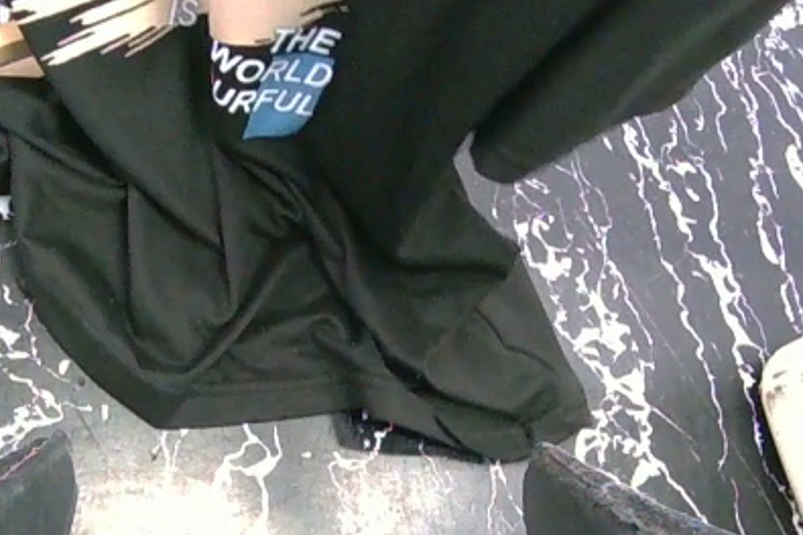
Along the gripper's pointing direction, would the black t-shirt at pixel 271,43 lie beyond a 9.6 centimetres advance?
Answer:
yes
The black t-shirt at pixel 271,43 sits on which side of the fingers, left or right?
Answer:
left
